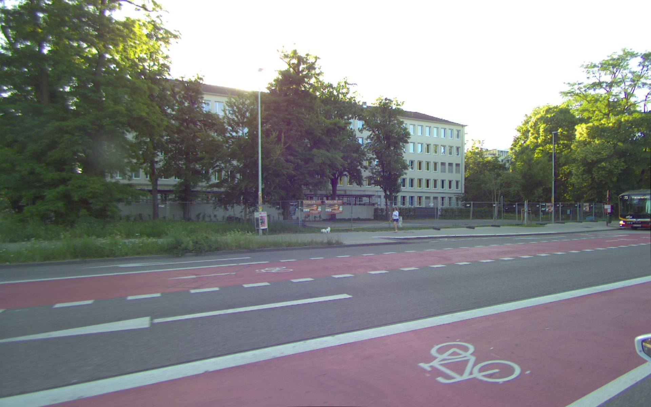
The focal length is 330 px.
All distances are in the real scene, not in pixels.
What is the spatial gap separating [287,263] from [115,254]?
245 inches

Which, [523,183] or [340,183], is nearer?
[523,183]

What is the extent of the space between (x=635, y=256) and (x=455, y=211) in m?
45.4

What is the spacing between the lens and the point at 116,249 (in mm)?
11167

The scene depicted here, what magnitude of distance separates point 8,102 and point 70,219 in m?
5.54

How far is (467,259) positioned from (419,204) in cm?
4360

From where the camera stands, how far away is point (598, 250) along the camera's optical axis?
12.0 meters

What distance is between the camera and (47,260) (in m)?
10.1

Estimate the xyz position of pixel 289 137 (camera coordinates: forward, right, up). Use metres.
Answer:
(25.73, -2.99, 5.05)

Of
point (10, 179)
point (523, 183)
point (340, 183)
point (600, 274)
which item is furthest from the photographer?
point (340, 183)

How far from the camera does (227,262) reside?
9310 millimetres

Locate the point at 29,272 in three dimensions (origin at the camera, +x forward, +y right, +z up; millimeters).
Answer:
(8386, -7501, -1594)

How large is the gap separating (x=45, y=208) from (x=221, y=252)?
950cm

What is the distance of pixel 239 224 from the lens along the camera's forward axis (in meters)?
18.2

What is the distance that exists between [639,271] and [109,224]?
19.4 meters

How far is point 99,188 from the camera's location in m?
16.2

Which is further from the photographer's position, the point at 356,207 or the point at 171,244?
the point at 356,207

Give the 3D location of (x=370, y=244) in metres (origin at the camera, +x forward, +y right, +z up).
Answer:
(14.89, 1.89, -1.62)

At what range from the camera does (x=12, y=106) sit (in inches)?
598

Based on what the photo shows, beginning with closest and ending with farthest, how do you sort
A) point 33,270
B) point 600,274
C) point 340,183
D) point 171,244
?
point 600,274 → point 33,270 → point 171,244 → point 340,183

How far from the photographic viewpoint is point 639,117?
1610 inches

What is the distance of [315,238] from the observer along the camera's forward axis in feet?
48.8
